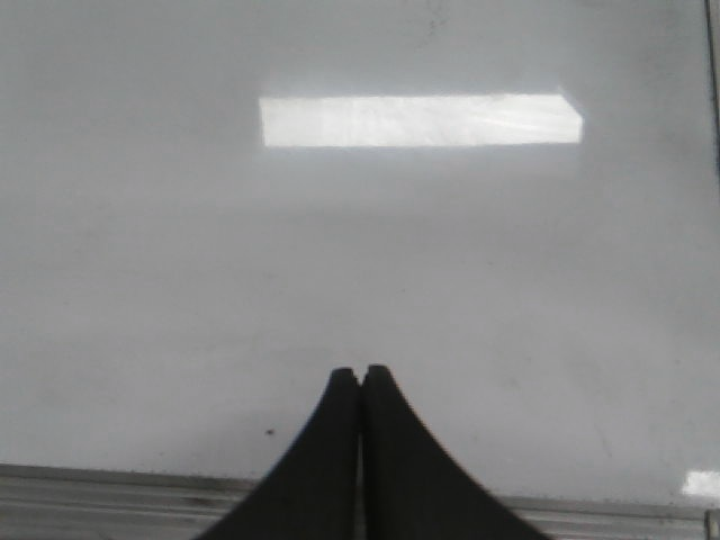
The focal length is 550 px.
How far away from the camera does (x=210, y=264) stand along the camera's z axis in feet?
0.620

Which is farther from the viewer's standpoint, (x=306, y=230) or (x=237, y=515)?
(x=306, y=230)

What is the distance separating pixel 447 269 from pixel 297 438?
0.112 m

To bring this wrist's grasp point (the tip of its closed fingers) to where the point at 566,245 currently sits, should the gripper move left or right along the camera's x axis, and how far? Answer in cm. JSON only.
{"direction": "right", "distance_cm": 6.9}

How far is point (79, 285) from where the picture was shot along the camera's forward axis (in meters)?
0.188

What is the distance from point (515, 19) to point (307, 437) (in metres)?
0.174

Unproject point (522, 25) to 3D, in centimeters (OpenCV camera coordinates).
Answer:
(5.7, -8.4, 20.1)

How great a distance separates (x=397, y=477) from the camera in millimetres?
74

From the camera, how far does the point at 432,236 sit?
190 mm

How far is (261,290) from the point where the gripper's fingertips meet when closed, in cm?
8.2

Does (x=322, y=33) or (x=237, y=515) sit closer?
(x=237, y=515)

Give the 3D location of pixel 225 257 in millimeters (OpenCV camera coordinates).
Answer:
(-48, 0, 189)

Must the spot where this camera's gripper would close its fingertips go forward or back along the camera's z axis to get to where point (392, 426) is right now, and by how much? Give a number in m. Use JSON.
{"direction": "back", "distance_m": 0.030}

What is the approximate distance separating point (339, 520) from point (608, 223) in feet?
0.521

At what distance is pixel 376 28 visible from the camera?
201 mm

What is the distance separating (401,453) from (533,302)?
0.119 meters

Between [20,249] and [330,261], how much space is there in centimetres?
10.5

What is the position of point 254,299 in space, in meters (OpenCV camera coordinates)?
(-0.037, 0.014, 0.187)

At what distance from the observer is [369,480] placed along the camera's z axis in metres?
0.093

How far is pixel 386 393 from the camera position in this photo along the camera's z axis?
0.100m

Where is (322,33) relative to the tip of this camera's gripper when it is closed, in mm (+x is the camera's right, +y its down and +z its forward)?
(-16, -113, 84)

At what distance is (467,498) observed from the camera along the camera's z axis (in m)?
0.069

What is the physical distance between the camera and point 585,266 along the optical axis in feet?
0.619

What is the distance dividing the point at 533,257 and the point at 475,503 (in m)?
0.132

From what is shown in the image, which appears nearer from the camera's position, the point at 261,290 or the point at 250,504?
the point at 250,504
